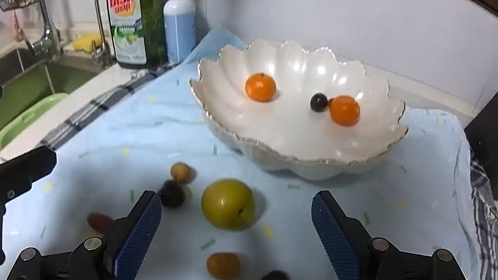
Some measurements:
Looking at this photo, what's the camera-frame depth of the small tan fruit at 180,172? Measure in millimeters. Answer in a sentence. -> In this image, the depth of the small tan fruit at 180,172 is roughly 251 mm.
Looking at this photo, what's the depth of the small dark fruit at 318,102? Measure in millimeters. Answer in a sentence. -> In this image, the depth of the small dark fruit at 318,102 is roughly 349 mm.
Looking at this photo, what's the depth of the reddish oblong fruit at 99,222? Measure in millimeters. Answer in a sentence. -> In this image, the depth of the reddish oblong fruit at 99,222 is roughly 199 mm.
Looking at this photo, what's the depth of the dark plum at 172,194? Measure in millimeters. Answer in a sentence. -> In this image, the depth of the dark plum at 172,194 is roughly 224 mm.
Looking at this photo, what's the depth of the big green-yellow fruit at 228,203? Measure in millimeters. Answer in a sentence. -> In this image, the depth of the big green-yellow fruit at 228,203 is roughly 197 mm.
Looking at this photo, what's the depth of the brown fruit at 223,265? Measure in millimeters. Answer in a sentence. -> In this image, the depth of the brown fruit at 223,265 is roughly 172 mm.
